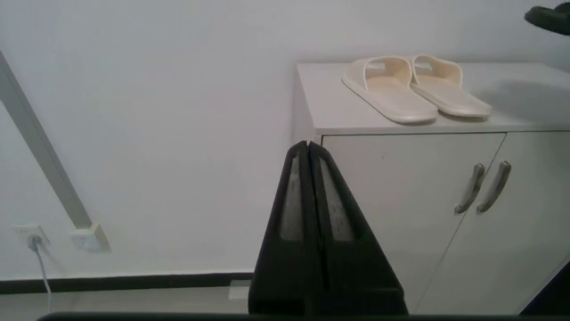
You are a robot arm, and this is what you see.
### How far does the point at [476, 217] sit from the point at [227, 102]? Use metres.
~0.452 m

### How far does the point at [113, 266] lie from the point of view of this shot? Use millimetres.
~795 mm

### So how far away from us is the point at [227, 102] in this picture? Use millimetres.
~552 mm

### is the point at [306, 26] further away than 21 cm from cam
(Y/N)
Y

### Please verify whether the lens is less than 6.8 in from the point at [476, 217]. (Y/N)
N

